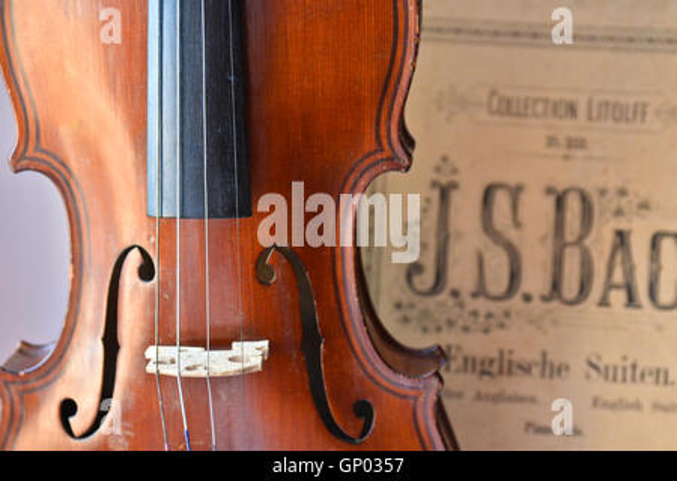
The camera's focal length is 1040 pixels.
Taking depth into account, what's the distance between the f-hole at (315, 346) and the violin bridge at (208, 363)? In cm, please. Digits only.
4.0
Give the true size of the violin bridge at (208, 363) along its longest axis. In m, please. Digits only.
0.043
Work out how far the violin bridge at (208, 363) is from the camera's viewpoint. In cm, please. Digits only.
37.4
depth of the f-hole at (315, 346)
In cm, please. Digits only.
38.5
